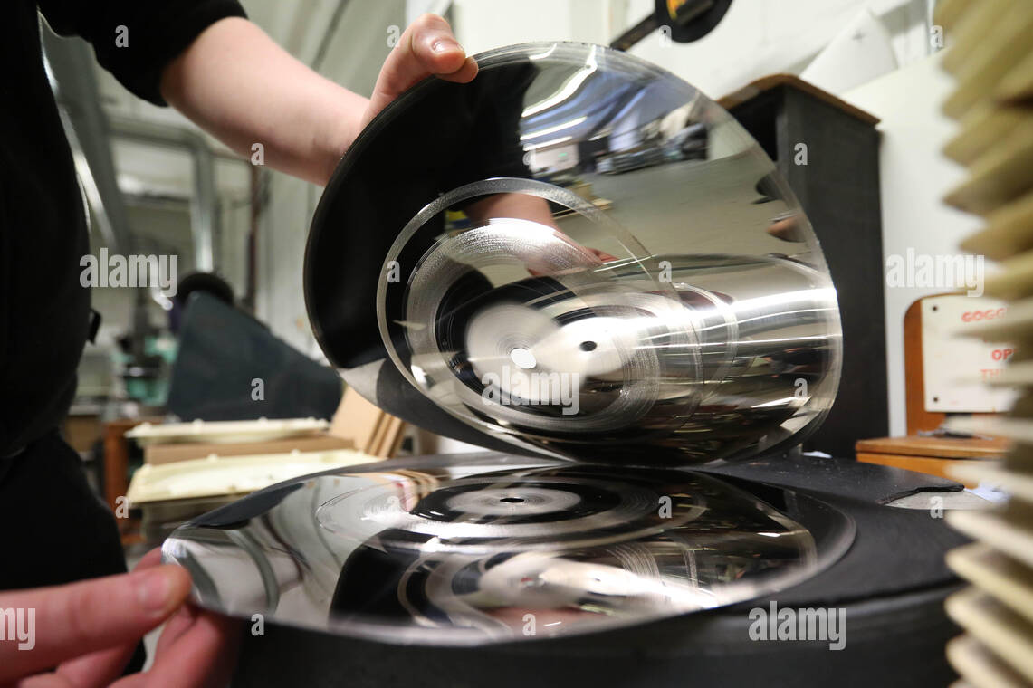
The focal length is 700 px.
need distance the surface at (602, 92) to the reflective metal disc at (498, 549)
235 millimetres
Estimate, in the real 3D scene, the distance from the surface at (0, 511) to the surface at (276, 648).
340 millimetres
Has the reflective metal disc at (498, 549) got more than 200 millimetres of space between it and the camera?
Yes
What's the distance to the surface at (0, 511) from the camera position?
486 millimetres
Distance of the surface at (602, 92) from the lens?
354 millimetres
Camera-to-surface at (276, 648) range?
278 millimetres
